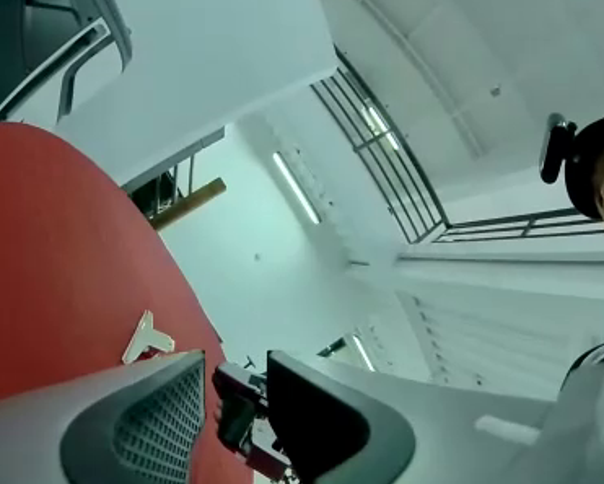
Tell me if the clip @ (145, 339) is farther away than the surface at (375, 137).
No
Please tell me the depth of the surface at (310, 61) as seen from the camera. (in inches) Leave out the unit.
49.5
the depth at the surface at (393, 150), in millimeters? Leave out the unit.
3447
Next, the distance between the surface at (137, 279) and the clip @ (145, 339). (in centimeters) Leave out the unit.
21.6
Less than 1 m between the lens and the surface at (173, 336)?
Yes
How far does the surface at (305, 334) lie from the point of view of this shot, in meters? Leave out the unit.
4.263
